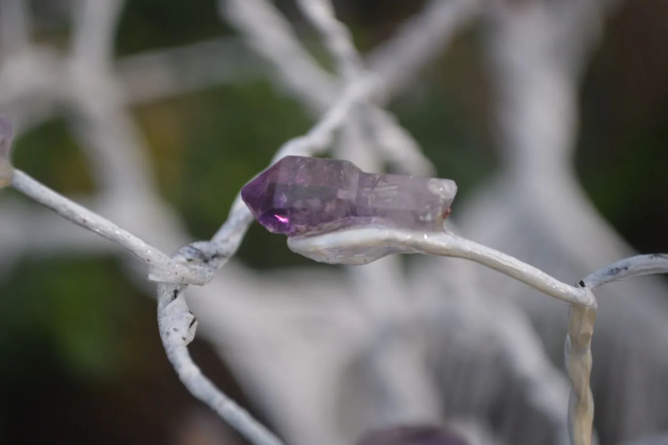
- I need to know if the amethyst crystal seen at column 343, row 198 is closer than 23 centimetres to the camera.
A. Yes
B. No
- A.
